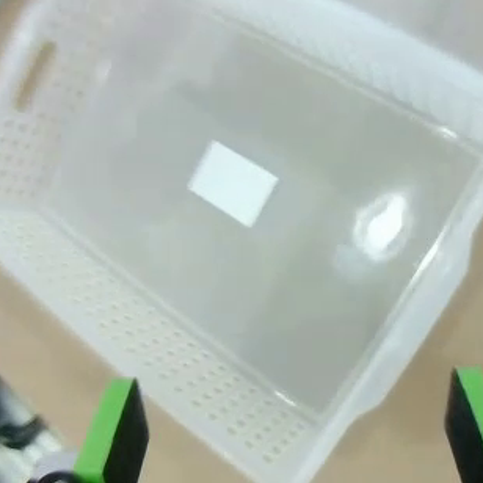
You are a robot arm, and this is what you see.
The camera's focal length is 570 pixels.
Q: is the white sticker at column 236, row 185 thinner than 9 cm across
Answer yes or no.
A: yes
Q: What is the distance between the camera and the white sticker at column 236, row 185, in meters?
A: roughly 0.347 m
